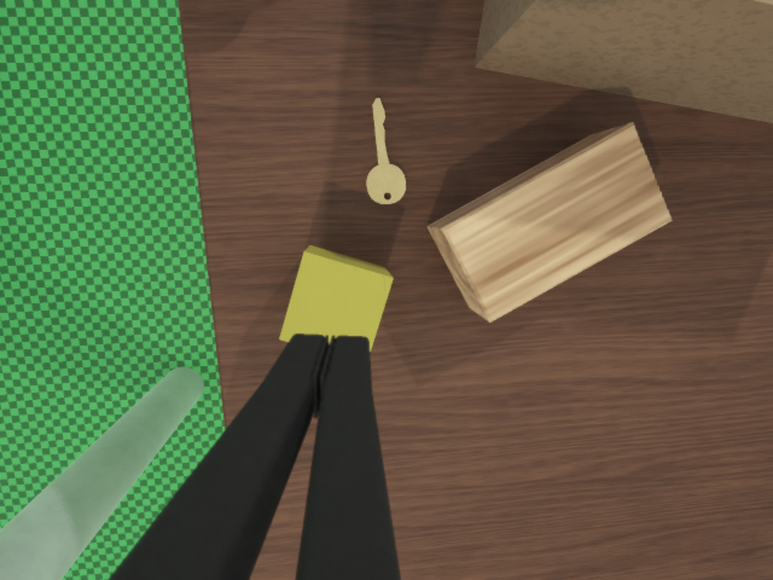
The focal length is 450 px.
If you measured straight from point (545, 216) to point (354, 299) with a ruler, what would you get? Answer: Approx. 9.8 centimetres
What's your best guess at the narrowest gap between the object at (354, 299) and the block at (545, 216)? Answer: Approx. 3.1 centimetres
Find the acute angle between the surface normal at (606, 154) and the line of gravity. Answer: Approx. 0 deg
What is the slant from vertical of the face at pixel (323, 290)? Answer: Approx. 90 deg
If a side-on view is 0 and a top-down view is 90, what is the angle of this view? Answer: Approx. 79 deg
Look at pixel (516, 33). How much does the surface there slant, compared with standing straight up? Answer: Approx. 0 deg
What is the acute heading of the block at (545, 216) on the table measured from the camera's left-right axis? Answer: Approx. 29 deg
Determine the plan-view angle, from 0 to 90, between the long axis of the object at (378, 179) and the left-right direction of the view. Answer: Approx. 87 deg
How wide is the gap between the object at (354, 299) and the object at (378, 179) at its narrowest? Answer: Approx. 3.2 centimetres
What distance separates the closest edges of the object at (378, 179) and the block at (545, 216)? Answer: Approx. 2.1 centimetres
